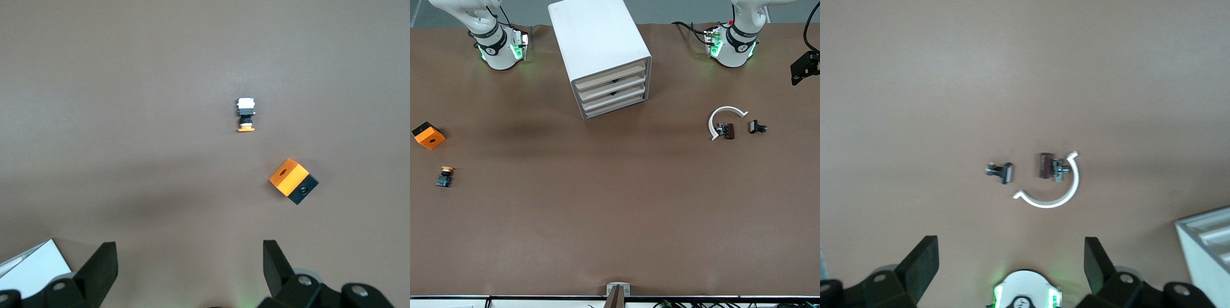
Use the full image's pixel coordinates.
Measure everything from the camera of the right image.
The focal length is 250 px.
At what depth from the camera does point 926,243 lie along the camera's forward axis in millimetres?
139

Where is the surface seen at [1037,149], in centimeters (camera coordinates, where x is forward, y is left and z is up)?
(63.2, -2.7, 1.8)

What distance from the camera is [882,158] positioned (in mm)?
681

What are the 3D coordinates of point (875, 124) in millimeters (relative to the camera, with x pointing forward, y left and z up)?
(657, 402, 85)

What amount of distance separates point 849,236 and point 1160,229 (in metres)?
0.908

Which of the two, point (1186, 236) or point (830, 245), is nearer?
point (1186, 236)

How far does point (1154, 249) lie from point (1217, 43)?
52.1cm

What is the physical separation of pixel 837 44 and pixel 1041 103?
52.8cm

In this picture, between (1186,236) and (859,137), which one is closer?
(1186,236)

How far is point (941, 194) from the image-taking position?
0.692 metres

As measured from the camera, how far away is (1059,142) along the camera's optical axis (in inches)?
24.51

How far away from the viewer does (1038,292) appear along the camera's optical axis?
2.263ft

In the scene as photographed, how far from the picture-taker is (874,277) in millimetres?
104

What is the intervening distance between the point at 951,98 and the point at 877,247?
1.711 ft

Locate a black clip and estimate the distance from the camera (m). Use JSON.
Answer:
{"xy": [1007, 172], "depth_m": 0.628}

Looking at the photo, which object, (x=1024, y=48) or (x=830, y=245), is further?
(x=830, y=245)

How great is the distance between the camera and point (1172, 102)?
57.3 cm

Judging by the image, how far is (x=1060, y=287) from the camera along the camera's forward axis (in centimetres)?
73.3
